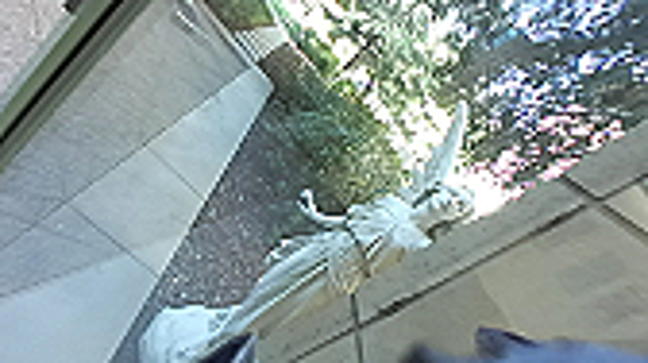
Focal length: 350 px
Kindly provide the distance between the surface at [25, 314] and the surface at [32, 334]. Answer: 2.5 inches
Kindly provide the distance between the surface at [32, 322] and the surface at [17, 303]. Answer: 2.8 inches
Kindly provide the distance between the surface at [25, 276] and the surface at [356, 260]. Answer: 37.5 inches
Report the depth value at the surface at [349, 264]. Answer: 35.7 inches
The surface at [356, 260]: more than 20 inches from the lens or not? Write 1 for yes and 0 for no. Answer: 1
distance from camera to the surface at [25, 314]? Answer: 40.1 inches
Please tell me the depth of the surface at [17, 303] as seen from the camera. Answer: 39.8 inches
